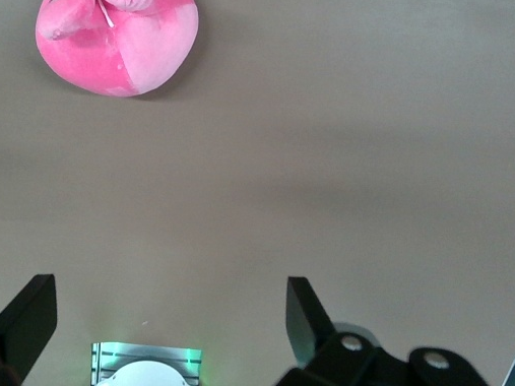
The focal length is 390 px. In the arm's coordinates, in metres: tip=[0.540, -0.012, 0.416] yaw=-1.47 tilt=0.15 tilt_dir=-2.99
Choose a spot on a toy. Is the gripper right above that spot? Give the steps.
Toy: pixel (119, 19)
Going straight down, the gripper lands at: (188, 107)
Offset right in the image ≈ -0.064 m
Offset up in the image ≈ 0.116 m
Image right, in the arm's axes = (cos(yaw), sin(yaw)) = (cos(-1.47), sin(-1.47)) = (0.101, -0.995)
Image up, in the arm's axes = (-sin(yaw), cos(yaw)) = (0.995, 0.101)
Move = offset right * image right + offset up * image up = -0.064 * (0.101, -0.995) + 0.116 * (0.995, 0.101) = (0.109, 0.075) m
New position = tip + move = (0.540, -0.012) + (0.109, 0.075) = (0.649, 0.063) m
Length of the move = sqrt(0.109^2 + 0.075^2) = 0.132 m
Lined up (within 0.02 m)? 0.132 >= 0.02, so no
